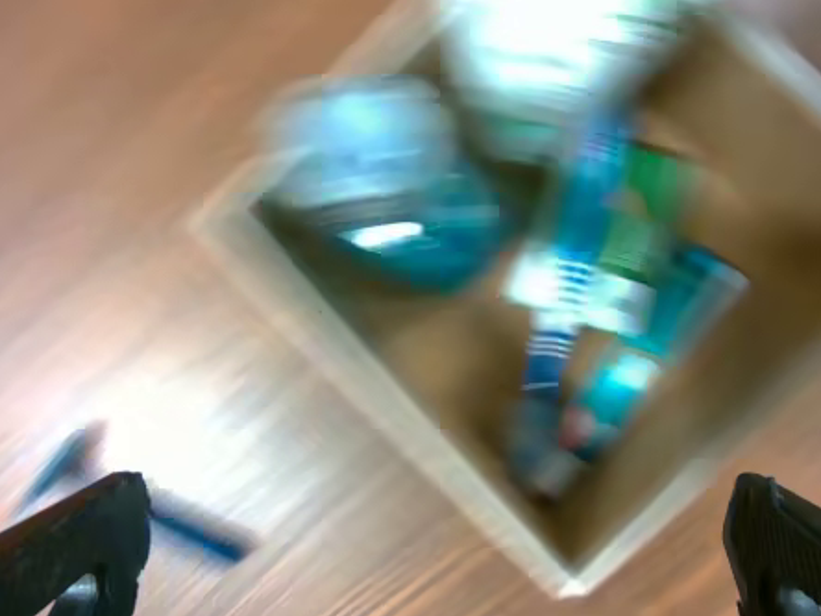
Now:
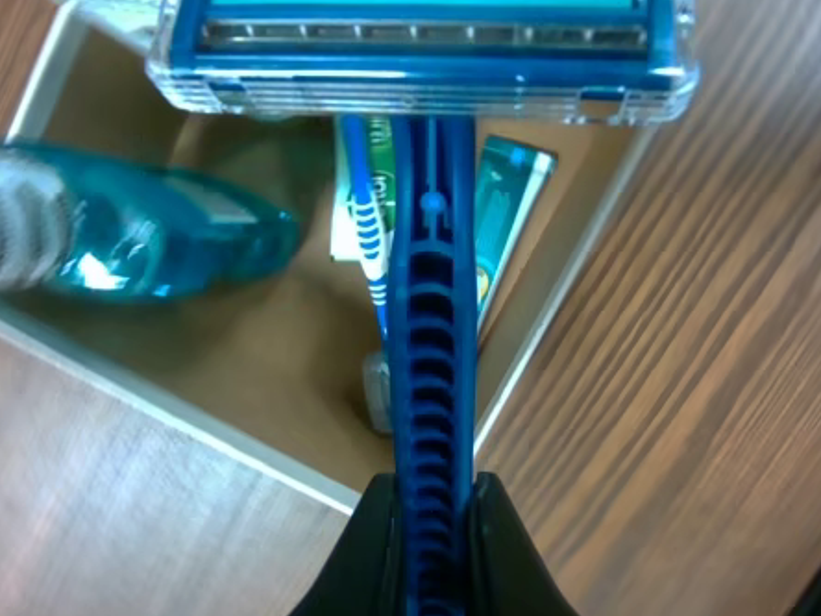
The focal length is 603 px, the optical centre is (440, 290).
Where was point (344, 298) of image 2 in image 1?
[502, 337]
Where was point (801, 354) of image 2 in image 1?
out of view
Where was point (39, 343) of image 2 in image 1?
[285, 283]
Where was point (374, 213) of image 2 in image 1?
[584, 272]
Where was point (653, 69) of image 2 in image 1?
moved
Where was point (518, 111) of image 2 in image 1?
moved
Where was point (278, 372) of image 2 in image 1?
[420, 388]
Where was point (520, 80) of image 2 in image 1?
moved
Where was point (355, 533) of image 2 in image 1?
on the gripper
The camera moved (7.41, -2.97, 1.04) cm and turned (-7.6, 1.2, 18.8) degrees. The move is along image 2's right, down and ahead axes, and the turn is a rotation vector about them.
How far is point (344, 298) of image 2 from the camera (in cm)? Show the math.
Same point in image 1: (502, 337)
Lens distortion: small
Corrected for the turn = (502, 337) rotated by (7.6, -1.2, -18.8) degrees = (488, 238)
Parallax in x = 488 - 344 = 144 px
Pixels from centre = 488 - 440 = 48 px
Depth = (focal length × move right - pixels from centre × move ahead) / parallax = (603 × 7.41 - 48 × 1.04) / 144 = (4468.23 - 49.92) / 144 = 4418.31 / 144 = 30.7 cm
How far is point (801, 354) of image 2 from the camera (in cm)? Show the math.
Same point in image 1: out of view, so can't triangulate
Depth by eye ≈ 29.5 cm
